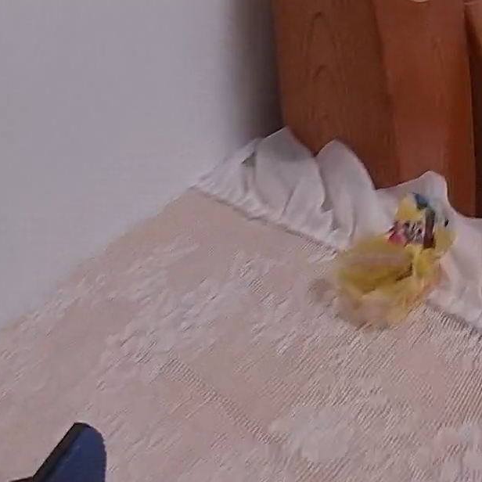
is a 0.02 m opening between the fingers too small for the yellow wrapper? (Y/N)
Y

For reaching the yellow wrapper, does the wooden headboard at (433, 68) go up or down in the picture?
down

right or left: to end up in the horizontal centre of the frame, which way does the yellow wrapper move?
left

